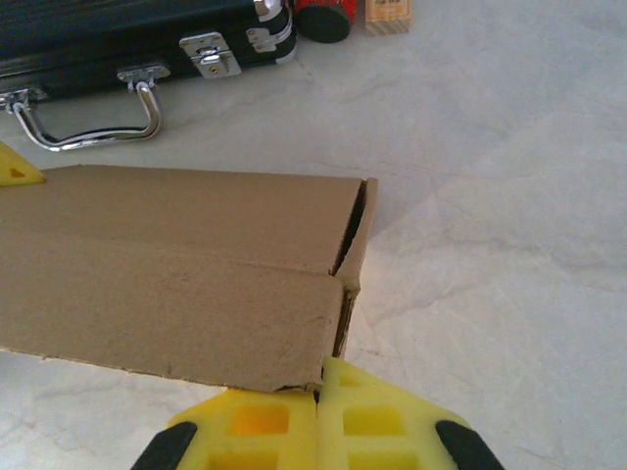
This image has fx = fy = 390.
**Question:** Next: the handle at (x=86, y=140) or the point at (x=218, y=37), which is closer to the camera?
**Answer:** point at (x=218, y=37)

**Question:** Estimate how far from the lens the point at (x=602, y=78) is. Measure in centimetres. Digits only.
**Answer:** 23.3

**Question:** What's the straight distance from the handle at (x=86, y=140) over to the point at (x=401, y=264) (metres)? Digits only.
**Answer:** 0.239

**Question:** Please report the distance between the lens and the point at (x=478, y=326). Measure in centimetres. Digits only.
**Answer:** 22.1

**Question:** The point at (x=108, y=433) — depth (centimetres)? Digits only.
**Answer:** 24.8

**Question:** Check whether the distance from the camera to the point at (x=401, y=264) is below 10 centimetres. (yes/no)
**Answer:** no

